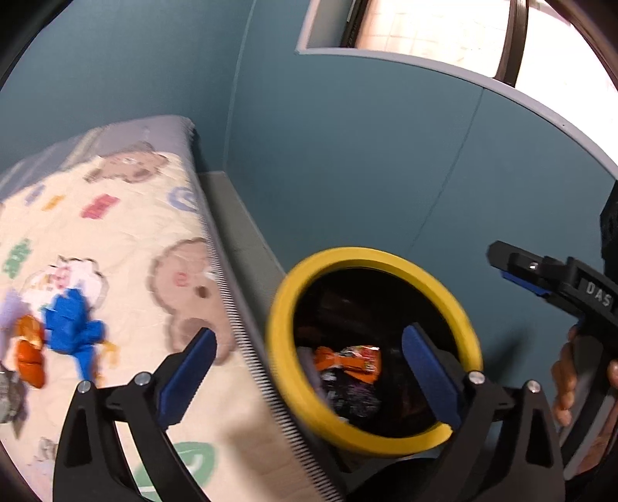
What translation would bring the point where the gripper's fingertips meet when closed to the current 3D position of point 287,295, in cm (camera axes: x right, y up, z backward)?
(-2.2, 0.0, -11.6)

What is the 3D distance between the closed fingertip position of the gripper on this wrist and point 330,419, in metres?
0.099

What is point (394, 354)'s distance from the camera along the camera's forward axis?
0.374m

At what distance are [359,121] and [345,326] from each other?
460 millimetres

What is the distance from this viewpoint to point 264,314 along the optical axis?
0.864m

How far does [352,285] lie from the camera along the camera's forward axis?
344mm

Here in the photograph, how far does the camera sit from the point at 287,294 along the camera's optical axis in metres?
0.248

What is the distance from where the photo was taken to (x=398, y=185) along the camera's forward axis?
44.6 cm

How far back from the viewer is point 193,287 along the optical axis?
0.255 m

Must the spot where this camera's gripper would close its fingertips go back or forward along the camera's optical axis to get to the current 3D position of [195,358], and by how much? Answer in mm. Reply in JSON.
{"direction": "back", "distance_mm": 45}

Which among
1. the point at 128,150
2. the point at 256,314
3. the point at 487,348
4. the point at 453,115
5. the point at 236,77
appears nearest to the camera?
the point at 453,115

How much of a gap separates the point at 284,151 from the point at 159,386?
87.5cm

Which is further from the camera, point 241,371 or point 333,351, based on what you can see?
point 333,351

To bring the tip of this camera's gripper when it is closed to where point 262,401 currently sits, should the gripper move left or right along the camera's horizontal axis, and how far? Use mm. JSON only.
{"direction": "left", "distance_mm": 41}

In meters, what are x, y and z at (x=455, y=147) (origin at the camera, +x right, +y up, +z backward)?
(0.253, 0.199, -0.318)

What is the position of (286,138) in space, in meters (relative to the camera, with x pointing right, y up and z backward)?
(-0.082, 0.453, -0.777)

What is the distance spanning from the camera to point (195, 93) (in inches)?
42.75

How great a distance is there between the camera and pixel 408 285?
0.337 meters

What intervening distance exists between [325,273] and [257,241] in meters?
0.880

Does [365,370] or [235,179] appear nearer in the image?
[365,370]

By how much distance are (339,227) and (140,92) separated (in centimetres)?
146.3

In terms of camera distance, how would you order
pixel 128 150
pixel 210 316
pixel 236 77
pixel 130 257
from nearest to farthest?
1. pixel 210 316
2. pixel 130 257
3. pixel 128 150
4. pixel 236 77

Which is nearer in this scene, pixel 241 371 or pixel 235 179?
pixel 241 371

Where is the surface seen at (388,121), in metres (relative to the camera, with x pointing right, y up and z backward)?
(0.169, 0.300, -0.419)

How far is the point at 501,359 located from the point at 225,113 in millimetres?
1791

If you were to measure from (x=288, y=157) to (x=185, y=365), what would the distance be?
82.7 cm

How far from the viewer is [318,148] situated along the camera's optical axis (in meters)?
0.643
